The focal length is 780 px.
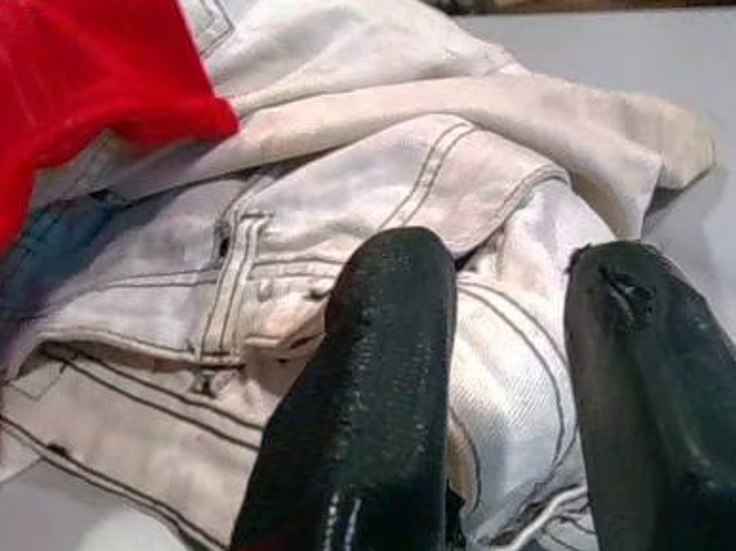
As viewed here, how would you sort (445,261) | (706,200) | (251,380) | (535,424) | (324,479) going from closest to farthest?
1. (324,479)
2. (445,261)
3. (535,424)
4. (251,380)
5. (706,200)

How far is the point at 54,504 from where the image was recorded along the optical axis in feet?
0.862

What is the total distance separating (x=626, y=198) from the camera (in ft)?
0.940

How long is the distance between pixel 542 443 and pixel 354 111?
164mm

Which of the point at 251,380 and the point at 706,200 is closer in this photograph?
the point at 251,380

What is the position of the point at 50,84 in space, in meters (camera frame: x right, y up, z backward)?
(-0.100, 0.061, -0.250)

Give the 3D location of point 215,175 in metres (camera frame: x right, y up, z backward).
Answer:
(-0.057, 0.038, -0.294)

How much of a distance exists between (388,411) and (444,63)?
0.281 metres

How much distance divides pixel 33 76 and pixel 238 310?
0.321 feet

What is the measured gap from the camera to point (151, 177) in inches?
11.58

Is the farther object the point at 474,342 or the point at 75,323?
the point at 75,323

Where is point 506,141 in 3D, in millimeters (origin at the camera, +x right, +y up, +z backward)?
(46, 45, -253)

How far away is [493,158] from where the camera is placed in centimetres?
23.9

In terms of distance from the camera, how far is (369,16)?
13.09 inches

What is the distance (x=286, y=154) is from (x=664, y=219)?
0.204 meters

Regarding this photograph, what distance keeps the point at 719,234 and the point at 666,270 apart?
314mm

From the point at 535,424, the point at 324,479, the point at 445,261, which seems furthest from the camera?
the point at 535,424

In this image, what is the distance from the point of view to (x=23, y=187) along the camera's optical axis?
0.799ft

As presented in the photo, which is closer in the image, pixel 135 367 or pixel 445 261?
pixel 445 261

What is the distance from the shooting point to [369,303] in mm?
79

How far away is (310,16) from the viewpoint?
321mm

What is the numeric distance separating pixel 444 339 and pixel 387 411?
0.58 inches

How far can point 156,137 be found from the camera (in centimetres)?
27.2
